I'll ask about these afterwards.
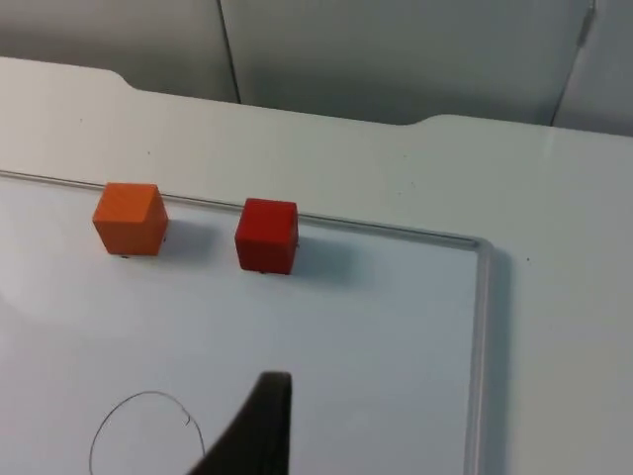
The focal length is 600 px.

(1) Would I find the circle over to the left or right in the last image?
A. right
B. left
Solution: B
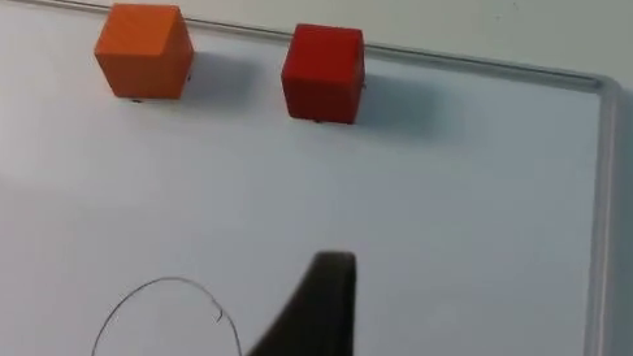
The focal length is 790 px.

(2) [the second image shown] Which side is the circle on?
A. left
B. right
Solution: A
